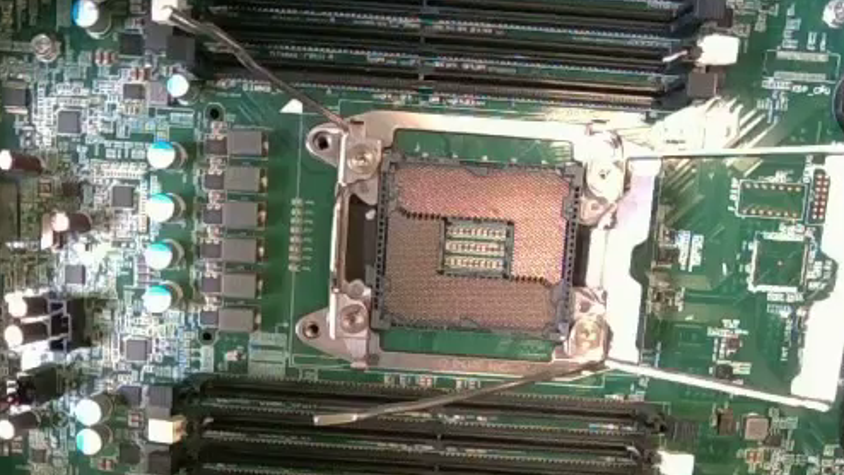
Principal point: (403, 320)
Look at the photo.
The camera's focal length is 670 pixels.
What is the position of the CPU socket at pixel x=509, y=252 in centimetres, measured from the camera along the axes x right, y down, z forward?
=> (3.2, -2.1, 20.2)
